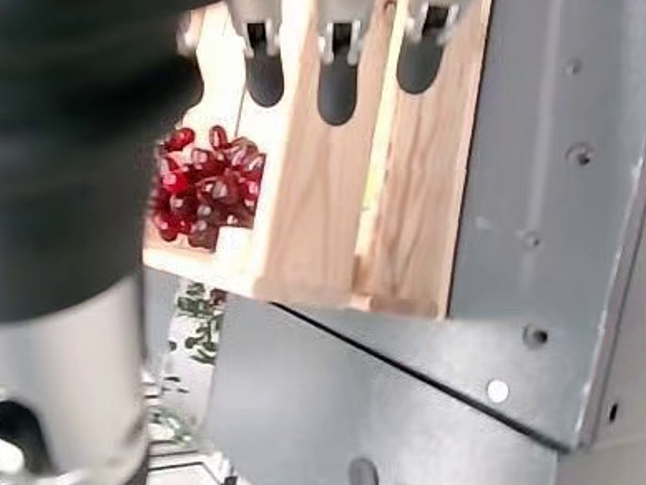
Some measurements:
Comparing the point at (x=577, y=371) with the point at (x=146, y=457), the nearer to the camera is the point at (x=146, y=457).
The point at (x=470, y=362) lies at roughly 11.5 inches from the camera.
In terms of distance to the camera, between the point at (x=598, y=278) and the point at (x=90, y=15) the larger belongs to the point at (x=598, y=278).
From the viewpoint of this photo, the point at (x=432, y=133) is 11.3 inches away.
The distance between the lens and the point at (x=432, y=249) is 11.6 inches.
